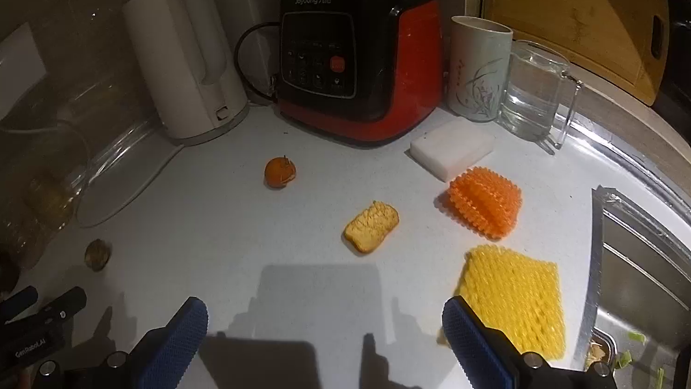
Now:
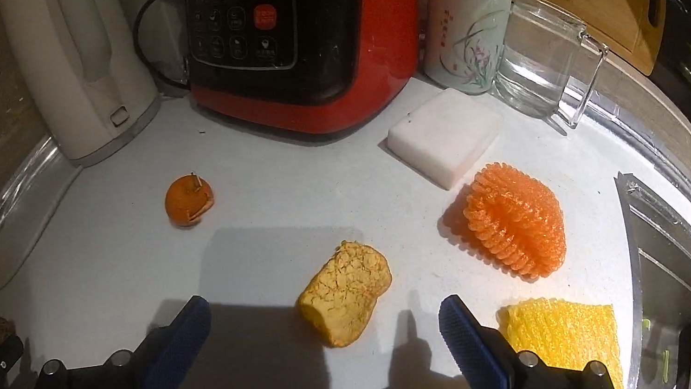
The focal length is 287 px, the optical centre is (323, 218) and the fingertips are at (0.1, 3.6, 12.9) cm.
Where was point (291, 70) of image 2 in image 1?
[351, 99]
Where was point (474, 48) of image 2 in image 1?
[479, 87]
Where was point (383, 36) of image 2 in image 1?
[413, 77]
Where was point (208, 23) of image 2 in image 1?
[298, 59]
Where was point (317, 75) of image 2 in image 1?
[366, 102]
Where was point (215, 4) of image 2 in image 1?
[303, 48]
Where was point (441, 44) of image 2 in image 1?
[457, 84]
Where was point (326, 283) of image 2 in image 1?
[362, 221]
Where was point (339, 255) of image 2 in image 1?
[371, 208]
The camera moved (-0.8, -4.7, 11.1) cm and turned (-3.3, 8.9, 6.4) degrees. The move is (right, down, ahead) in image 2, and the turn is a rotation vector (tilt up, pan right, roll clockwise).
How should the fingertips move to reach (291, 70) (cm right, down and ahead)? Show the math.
Same point in image 1: (351, 99)
Lens distortion: too large to triangulate
Depth ≈ 17.3 cm
Right of the camera ≈ -2.2 cm
Down from the camera ≈ -9.9 cm
Offset = (right, down, depth) - fingertips = (-2.2, -9.9, 17.3) - (0.1, 3.6, 12.9) = (-2.3, -13.5, 4.4) cm
Between the fingers? no
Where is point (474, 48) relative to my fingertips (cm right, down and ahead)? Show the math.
Same point in image 1: (479, 87)
Lens distortion: large, but it has little effect on this depth
Corrected for the turn = (479, 87) rotated by (3.3, -8.9, -6.4) degrees = (414, 62)
Parallax in x = 414 - 474 = -60 px
Pixels from centre = 414 - 323 = 91 px
Depth = (focal length × move right - pixels from centre × move ahead) / parallax = (287 × (-0.8) - 91 × 11.1) / (-60) = (-229.6 - 1010.1) / (-60) = -1239.7 / (-60) = 20.7 cm
Right of the camera ≈ 14.1 cm
Down from the camera ≈ -16.0 cm
Offset = (right, down, depth) - fingertips = (14.1, -16.0, 20.7) - (0.1, 3.6, 12.9) = (14.0, -19.6, 7.8) cm
Between the fingers? no
